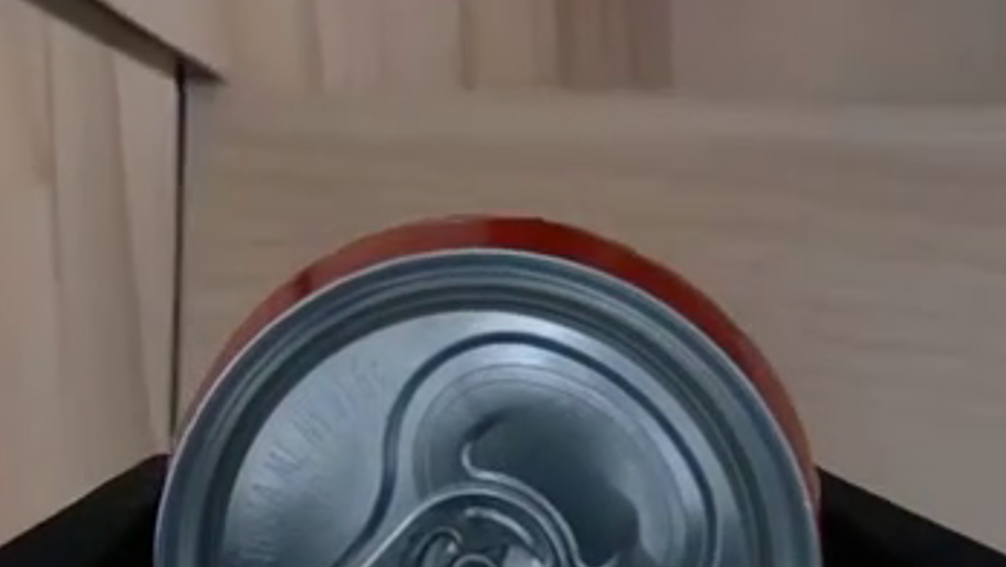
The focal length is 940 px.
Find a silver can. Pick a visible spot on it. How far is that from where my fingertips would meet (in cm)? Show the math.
Where the fingertips would meet: at (475, 509), depth ≈ 11.0 cm
Silver can: at (487, 527), depth ≈ 8.3 cm
Forward = object depth − fingertip depth = 8.3 − 11.0 = -2.7 cm
Right of the fingertips ≈ -0.1 cm
Down from the fingertips ≈ -0.3 cm
Total distance = √(forward² + right² + down²) = √((-2.7)² + (-0.1)² + (-0.3)²) = 2.7 cm
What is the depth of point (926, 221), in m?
0.187
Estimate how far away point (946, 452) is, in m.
0.189
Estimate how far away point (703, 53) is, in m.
0.230
